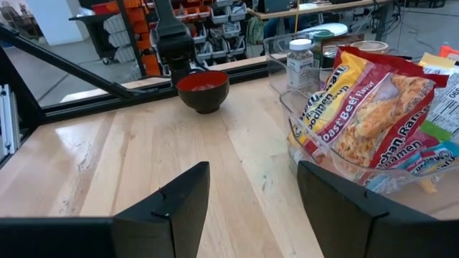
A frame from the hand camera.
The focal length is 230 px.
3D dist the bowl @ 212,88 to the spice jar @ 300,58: 19 centimeters
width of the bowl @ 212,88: 10 centimeters
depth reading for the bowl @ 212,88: 45 centimeters
